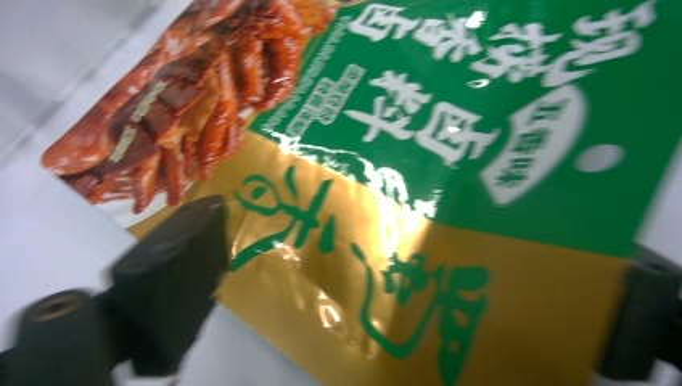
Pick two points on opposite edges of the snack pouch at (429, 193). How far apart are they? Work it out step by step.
Actual size ≈ 15.2 cm
Edges: (184, 193), (653, 193)
Apparent size = 653 - 184 = 469 px
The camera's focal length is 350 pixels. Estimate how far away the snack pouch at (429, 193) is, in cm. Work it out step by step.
Distance = focal length × actual size / apparent size = 350 × 15.2 / 469 = 11.3 cm
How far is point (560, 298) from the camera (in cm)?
8.6
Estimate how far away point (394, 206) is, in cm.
11.3
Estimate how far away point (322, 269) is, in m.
0.113
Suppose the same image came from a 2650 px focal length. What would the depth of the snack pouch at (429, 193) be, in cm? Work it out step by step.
Distance = focal length × actual size / apparent size = 2650 × 15.2 / 469 = 85.9 cm
